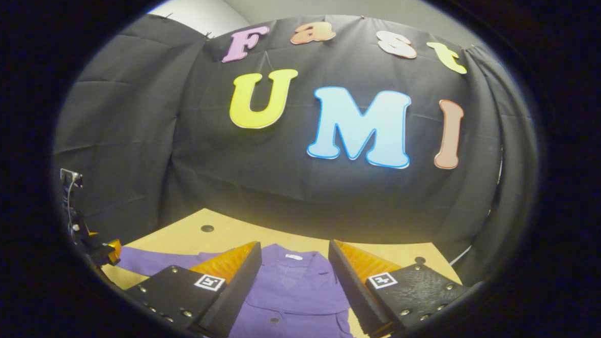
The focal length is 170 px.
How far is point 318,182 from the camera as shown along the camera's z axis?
0.563 metres

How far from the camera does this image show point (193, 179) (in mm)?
715

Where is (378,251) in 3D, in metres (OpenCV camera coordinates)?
(0.298, 0.352, 0.493)

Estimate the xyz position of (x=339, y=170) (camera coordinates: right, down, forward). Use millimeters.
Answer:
(131, 5, 539)

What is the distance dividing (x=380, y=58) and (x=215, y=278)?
810 millimetres

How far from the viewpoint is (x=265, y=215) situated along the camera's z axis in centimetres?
63.2

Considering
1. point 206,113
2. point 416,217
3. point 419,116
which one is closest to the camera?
point 419,116

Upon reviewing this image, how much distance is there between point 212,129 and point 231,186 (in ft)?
1.053

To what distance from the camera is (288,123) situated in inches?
23.04

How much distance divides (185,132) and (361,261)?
97.5 cm

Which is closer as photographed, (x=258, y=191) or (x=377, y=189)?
(x=377, y=189)

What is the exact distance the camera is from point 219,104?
661mm

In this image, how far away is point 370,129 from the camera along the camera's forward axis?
0.492 meters

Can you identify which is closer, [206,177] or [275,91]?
[275,91]

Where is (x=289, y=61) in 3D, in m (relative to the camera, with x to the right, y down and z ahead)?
(-0.044, -0.541, 0.577)

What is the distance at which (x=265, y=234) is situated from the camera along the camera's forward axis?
572 millimetres

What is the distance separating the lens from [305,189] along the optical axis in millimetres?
578

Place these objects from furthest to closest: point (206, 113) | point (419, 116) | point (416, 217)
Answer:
point (206, 113) > point (416, 217) > point (419, 116)

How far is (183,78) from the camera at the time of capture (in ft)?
2.263

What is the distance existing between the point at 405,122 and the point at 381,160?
0.178m

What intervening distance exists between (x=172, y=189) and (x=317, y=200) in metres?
0.870

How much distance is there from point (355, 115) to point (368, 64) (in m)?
0.281
